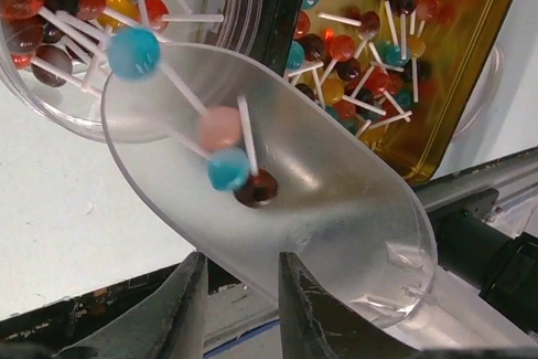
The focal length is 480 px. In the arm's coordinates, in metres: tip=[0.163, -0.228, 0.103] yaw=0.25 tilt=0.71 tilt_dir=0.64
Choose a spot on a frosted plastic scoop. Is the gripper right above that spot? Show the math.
Frosted plastic scoop: pixel (344, 217)
Going straight down, the gripper lands at: (241, 260)
Error right in the image ≈ 0.035 m
Error up in the image ≈ 0.005 m
Image right, in the arm's axes = (cos(yaw), sin(yaw)) = (cos(0.25), sin(0.25)) = (0.969, 0.247)
Image up, in the arm's axes = (-sin(yaw), cos(yaw)) = (-0.247, 0.969)
Move = error right * image right + error up * image up = 0.035 * (0.969, 0.247) + 0.005 * (-0.247, 0.969) = (0.033, 0.013) m
Goal = tip + move = (0.163, -0.228) + (0.033, 0.013) = (0.196, -0.215) m
Length of the move = sqrt(0.033^2 + 0.013^2) = 0.035 m
Lined up (within 0.02 m)? 0.035 >= 0.02, so no
